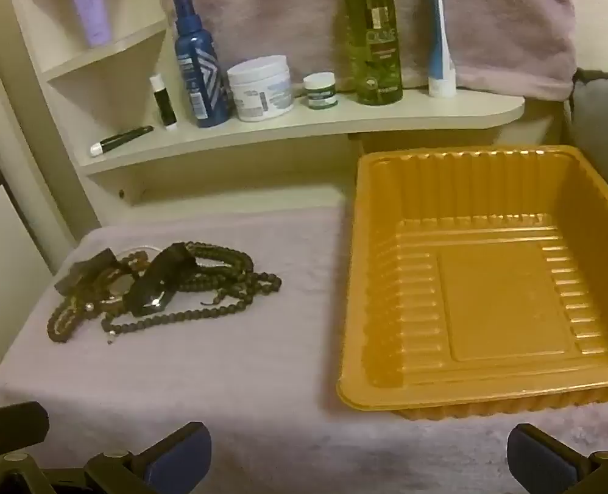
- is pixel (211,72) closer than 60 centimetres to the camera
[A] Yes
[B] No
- A
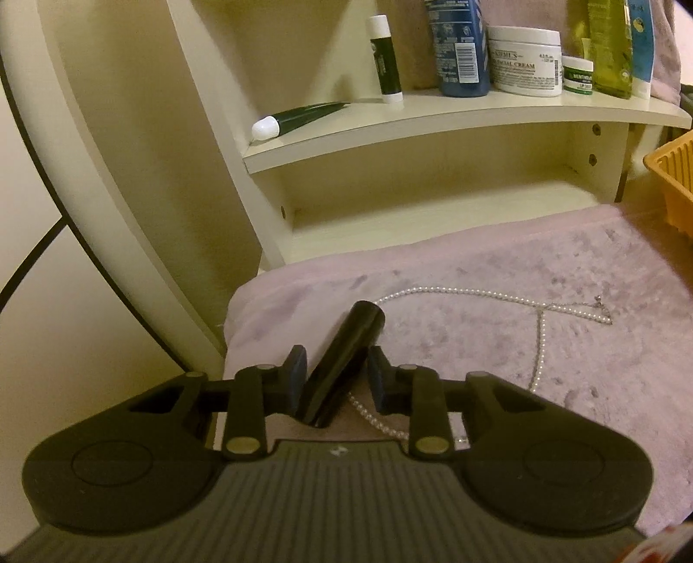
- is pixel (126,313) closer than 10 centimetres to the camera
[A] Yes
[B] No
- B
